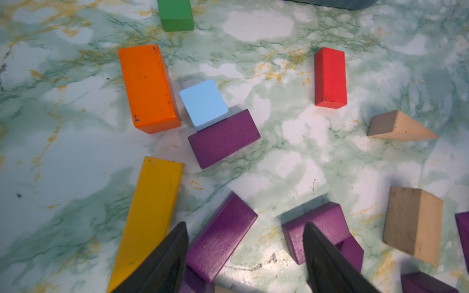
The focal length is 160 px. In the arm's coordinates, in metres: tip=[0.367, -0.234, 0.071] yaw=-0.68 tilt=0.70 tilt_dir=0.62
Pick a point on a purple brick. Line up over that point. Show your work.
Purple brick: pixel (220, 238)
Going straight down, the gripper lands at: (230, 212)
Error right in the image ≈ -0.008 m
Error up in the image ≈ -0.019 m
Image right, in the arm's axes = (cos(yaw), sin(yaw)) = (cos(-0.68), sin(-0.68)) = (0.778, -0.629)
Image up, in the arm's axes = (-sin(yaw), cos(yaw)) = (0.629, 0.778)
Move = error right · image right + error up · image up = -0.008 · (0.778, -0.629) + (-0.019) · (0.629, 0.778) = (-0.018, -0.010) m
Target = tip + move = (0.367, -0.234) + (-0.018, -0.010) = (0.349, -0.244) m
Length of the move = √((-0.018)² + (-0.010)²) = 0.021 m
Lined up before the move (within 0.02 m)? 0.021 ≥ 0.02, so no
